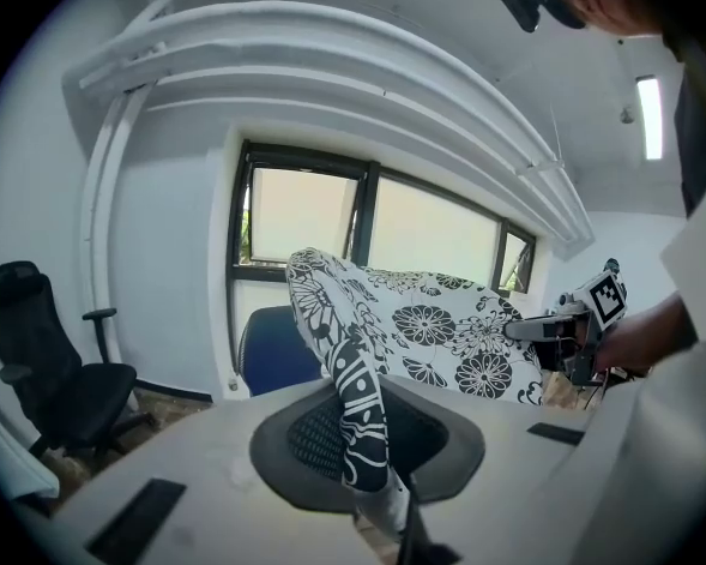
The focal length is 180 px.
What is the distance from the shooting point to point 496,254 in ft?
5.52

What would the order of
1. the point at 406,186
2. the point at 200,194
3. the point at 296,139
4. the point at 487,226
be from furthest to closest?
1. the point at 487,226
2. the point at 406,186
3. the point at 296,139
4. the point at 200,194

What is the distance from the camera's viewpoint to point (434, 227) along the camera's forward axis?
1341 millimetres

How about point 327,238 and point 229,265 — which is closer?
point 229,265

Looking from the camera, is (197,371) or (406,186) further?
(406,186)

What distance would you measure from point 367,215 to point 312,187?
1.351ft

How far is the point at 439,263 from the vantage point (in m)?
1.46

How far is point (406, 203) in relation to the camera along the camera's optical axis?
3.943 ft

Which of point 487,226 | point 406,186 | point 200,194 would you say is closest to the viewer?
point 200,194

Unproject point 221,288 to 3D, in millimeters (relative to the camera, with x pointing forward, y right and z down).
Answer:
(913, -758, 30)

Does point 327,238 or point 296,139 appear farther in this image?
point 327,238

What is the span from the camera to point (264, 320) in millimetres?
538

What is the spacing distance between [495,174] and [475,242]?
725mm

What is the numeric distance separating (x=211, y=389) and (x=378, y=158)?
1.74 meters

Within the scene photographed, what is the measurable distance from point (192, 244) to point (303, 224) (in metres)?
0.67

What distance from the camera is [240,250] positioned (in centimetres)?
100.0

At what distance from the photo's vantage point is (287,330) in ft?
1.93

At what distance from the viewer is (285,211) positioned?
1103mm

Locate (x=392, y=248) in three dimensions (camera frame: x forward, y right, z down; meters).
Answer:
(1.259, 0.281, -0.241)

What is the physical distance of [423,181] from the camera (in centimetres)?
119.6

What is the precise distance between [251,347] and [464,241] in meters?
1.78

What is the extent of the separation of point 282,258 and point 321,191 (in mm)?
520

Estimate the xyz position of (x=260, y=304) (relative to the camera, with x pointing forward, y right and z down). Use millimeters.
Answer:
(1049, -571, 131)
